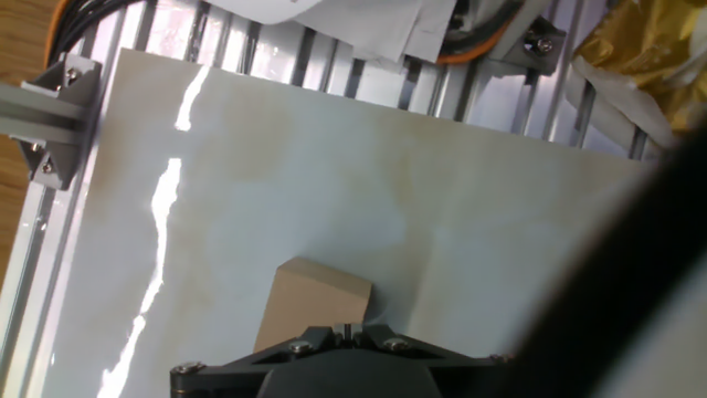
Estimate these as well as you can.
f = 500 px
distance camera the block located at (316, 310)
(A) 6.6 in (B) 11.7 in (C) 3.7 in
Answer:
B
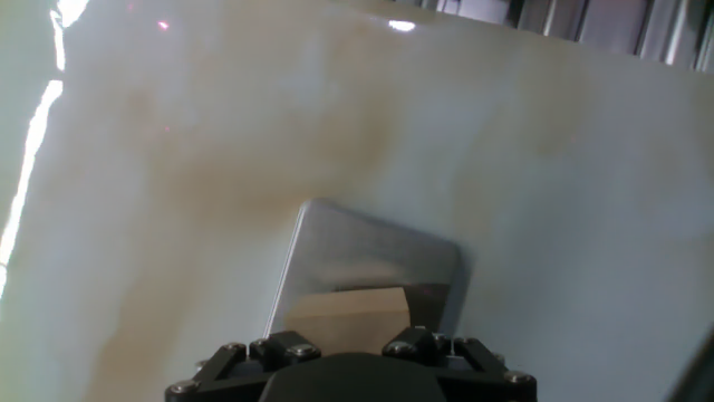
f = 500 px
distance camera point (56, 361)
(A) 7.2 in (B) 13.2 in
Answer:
B
